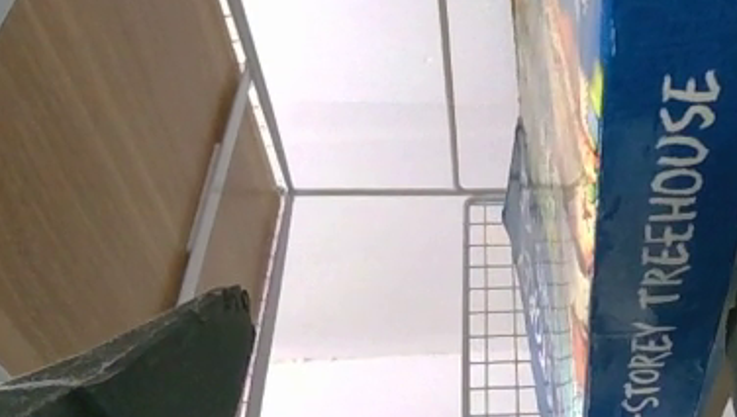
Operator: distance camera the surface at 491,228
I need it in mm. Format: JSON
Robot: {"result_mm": 417}
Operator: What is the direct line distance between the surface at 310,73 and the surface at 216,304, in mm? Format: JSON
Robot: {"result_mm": 263}
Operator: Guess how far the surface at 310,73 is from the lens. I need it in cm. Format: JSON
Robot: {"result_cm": 39}
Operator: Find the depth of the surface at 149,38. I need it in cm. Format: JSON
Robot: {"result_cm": 28}
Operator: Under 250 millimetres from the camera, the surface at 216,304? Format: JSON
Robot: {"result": true}
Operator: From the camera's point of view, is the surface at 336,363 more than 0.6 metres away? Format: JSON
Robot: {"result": true}
